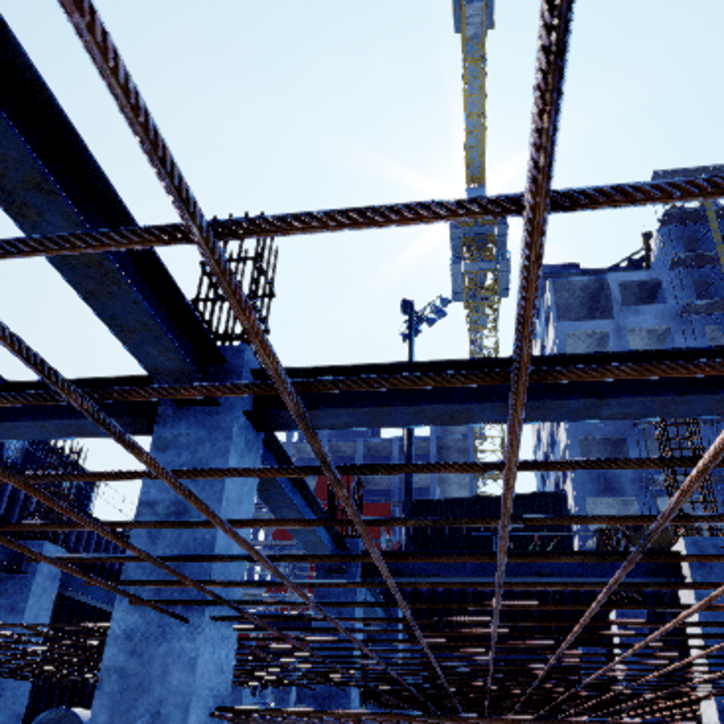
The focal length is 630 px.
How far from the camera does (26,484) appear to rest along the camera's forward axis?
181 cm

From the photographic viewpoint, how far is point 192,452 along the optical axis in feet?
14.4

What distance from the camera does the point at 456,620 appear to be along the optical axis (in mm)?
3570

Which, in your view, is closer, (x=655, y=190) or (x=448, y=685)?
(x=655, y=190)

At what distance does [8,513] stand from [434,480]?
52.1 metres

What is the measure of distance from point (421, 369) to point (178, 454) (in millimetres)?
1844

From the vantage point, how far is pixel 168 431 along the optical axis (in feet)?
14.8

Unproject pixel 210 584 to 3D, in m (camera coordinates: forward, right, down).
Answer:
(3.00, -0.74, 1.09)

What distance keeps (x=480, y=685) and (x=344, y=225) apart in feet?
23.9

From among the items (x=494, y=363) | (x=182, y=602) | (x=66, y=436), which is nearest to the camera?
(x=182, y=602)

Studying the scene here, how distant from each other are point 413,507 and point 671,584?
2165cm

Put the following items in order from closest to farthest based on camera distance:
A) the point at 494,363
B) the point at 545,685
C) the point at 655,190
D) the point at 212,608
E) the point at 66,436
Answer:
the point at 655,190, the point at 212,608, the point at 494,363, the point at 66,436, the point at 545,685

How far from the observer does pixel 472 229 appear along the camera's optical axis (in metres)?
63.0

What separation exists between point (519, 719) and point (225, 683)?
6.16ft

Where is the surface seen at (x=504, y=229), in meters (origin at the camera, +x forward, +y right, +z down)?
(62.76, 13.89, -12.64)

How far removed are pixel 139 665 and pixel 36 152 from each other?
2.85 metres

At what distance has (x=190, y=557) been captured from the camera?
2.61m

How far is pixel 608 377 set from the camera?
123 centimetres

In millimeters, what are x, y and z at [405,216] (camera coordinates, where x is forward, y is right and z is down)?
(904, 61, -200)

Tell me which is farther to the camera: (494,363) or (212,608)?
(494,363)

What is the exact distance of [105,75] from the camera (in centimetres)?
70

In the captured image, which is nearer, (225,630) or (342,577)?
(225,630)

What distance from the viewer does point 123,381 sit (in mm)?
5051
